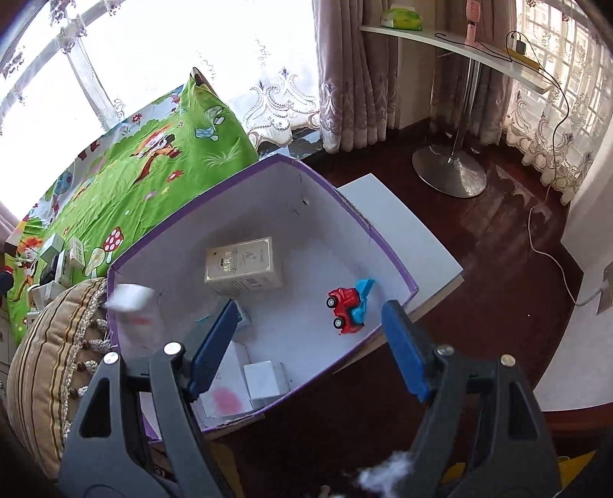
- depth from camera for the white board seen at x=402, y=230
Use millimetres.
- The depth of the white board seen at x=402, y=230 is 341 mm.
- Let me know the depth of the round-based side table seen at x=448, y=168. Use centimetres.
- The camera is separated from the round-based side table seen at x=448, y=168 by 104.6 cm.
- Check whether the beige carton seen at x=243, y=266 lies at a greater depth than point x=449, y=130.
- Nope.
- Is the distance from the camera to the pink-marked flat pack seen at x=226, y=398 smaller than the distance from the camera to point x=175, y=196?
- Yep.
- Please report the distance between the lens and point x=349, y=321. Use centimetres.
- From the viewpoint of this photo, point x=349, y=321 is 24.8 cm away.
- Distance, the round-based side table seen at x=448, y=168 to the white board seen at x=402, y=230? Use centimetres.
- In the real scene, the round-based side table seen at x=448, y=168 and the white board seen at x=402, y=230 are separated by 98.0 cm, point to point.
